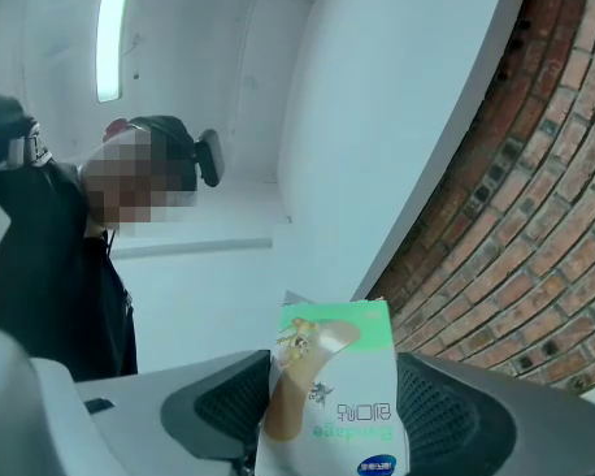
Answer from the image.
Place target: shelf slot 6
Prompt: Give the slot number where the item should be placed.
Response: slot 6

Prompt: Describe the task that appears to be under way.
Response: A small package is being picked up or moved with a gripper.

Prompt: Report the depth value at pixel 195,113. Round it.
Response: 171 cm

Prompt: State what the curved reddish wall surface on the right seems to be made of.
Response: brick

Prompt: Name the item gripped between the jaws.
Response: a small bandage box

